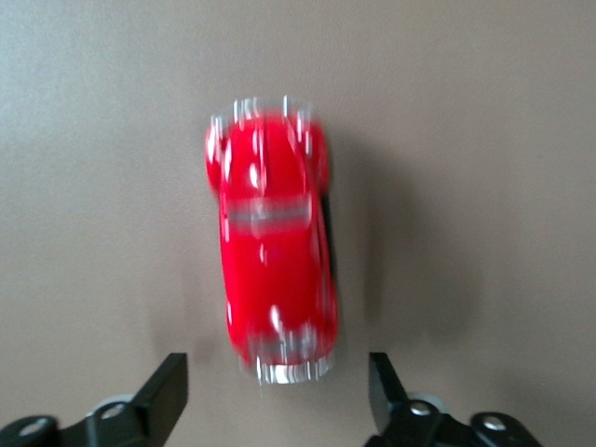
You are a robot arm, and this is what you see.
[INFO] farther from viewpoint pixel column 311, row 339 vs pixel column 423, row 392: pixel column 423, row 392
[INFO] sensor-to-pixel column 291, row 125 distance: 12 centimeters
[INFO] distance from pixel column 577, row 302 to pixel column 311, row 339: 13 centimeters
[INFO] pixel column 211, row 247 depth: 16 centimeters
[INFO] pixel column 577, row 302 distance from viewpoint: 17 centimeters
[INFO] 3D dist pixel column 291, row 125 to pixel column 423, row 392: 14 centimeters
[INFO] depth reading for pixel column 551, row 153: 16 centimeters
